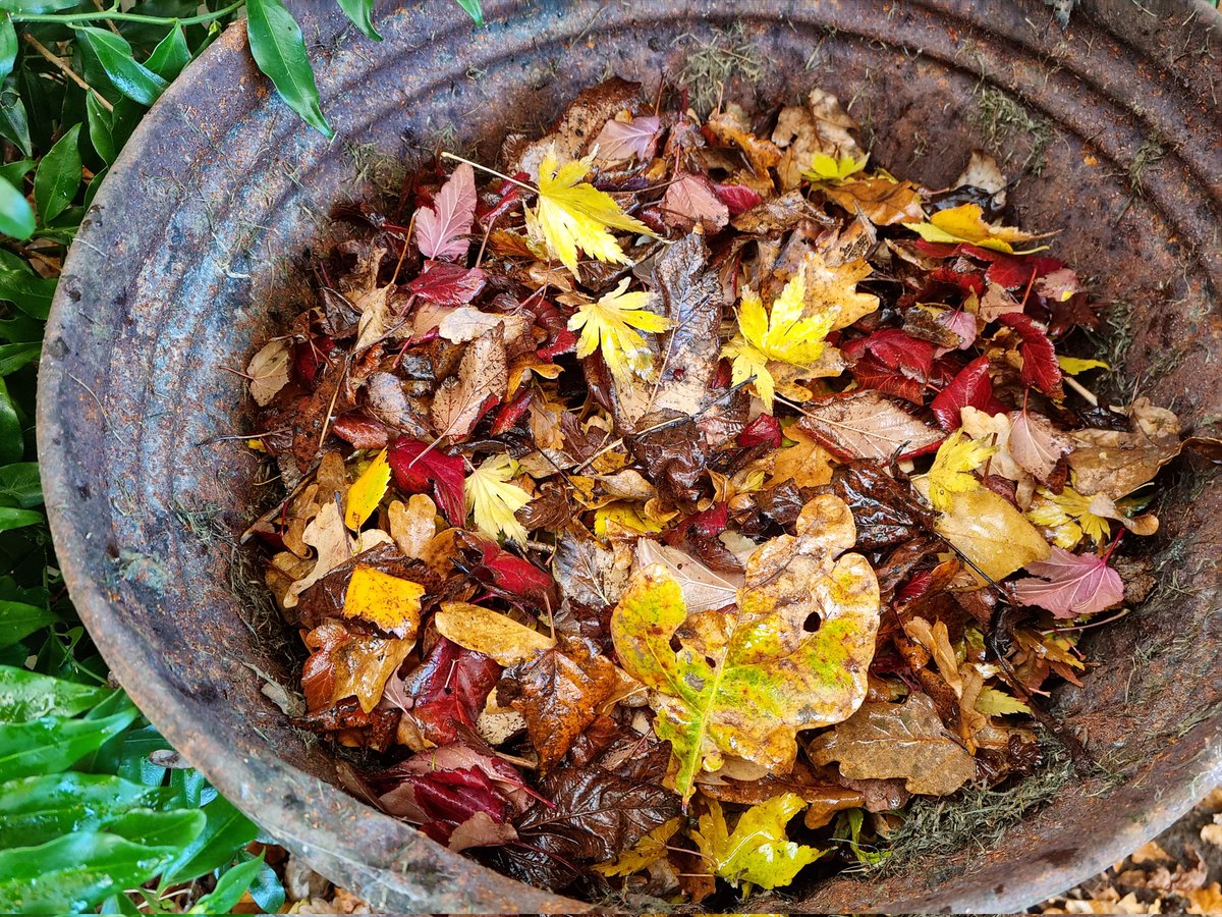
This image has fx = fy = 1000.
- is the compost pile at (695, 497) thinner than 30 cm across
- no
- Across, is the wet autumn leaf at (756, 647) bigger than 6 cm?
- yes
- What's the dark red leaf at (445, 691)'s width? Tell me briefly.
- Something like 3.8 cm.
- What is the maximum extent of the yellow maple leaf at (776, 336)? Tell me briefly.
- 6.6 cm.
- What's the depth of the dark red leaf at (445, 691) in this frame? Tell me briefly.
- Approximately 46.2 cm.
